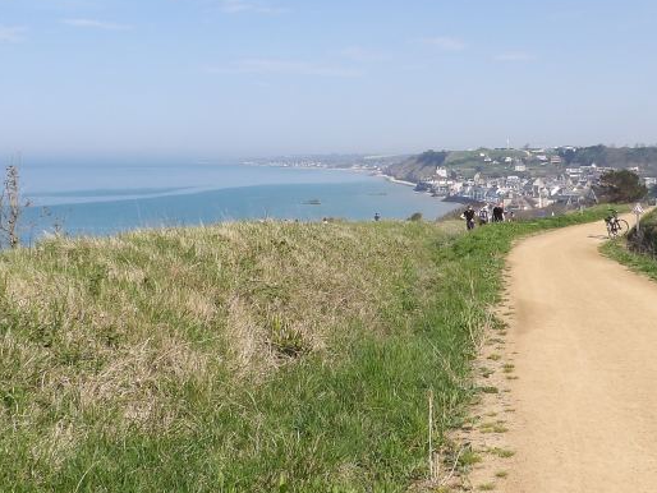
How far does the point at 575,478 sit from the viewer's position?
20.0 ft

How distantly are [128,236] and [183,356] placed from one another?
19.7 ft

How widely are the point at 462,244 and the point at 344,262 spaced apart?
12664 mm

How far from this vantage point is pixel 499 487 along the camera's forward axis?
6067 mm

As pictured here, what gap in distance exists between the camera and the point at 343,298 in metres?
13.1

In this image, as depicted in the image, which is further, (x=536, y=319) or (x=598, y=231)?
(x=598, y=231)

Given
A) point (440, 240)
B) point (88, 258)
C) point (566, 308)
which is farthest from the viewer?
point (440, 240)

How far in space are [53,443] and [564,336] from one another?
850 cm

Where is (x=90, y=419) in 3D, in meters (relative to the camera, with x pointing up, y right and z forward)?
(-1.74, -2.42, 6.85)

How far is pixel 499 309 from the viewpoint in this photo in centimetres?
1409

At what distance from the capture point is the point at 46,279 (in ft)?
30.8

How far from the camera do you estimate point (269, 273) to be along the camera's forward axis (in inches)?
501

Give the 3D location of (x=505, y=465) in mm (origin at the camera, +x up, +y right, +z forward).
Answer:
(-2111, 1728, 6506)

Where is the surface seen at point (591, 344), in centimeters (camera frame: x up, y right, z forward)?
(-158, 432, 1077)

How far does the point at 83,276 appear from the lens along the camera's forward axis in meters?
10.1

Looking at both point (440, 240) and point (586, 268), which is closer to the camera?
point (586, 268)

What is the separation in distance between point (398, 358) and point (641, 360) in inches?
141

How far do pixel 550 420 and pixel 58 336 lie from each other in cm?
581

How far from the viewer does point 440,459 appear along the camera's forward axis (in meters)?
6.51

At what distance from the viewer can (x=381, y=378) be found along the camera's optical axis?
8.57m

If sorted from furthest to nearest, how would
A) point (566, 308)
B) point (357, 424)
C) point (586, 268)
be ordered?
1. point (586, 268)
2. point (566, 308)
3. point (357, 424)

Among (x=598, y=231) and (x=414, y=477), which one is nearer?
(x=414, y=477)

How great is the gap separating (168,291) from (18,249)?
12.8 feet
